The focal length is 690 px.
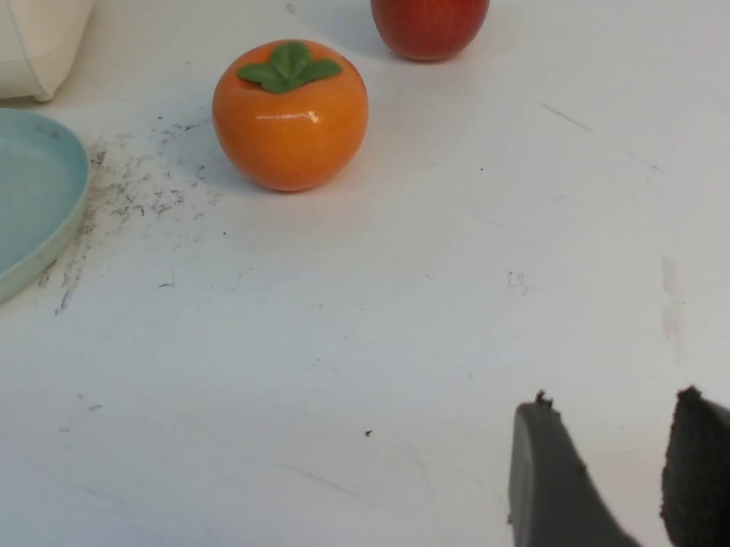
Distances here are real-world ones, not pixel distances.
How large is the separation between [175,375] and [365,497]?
97 mm

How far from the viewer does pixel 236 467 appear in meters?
0.26

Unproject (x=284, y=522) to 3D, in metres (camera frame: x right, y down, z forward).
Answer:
(-0.028, 0.087, 0.241)

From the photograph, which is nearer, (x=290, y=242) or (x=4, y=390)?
(x=4, y=390)

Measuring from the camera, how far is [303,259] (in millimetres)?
342

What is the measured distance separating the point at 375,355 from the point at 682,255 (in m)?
0.16

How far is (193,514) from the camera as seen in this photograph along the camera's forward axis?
0.24 m

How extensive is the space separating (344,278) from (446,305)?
0.166 feet

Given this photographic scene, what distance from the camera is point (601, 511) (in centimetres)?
8.8

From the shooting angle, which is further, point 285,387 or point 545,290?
point 545,290

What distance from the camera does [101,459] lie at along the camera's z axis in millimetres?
259

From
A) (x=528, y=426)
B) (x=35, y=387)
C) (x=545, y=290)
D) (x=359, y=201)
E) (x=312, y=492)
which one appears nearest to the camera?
(x=528, y=426)

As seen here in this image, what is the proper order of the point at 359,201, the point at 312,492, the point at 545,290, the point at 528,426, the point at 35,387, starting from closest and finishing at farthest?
the point at 528,426
the point at 312,492
the point at 35,387
the point at 545,290
the point at 359,201

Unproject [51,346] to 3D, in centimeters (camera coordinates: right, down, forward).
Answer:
(-13.9, 3.2, 30.1)

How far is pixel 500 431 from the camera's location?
269 mm

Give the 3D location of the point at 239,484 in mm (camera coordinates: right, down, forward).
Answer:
(-46, 78, 252)

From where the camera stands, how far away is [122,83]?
1.570 ft

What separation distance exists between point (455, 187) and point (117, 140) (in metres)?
0.21

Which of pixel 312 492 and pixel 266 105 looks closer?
pixel 312 492

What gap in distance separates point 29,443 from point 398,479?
0.471 feet

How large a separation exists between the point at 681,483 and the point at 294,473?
0.16 meters

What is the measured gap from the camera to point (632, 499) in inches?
9.79

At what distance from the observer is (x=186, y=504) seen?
245mm
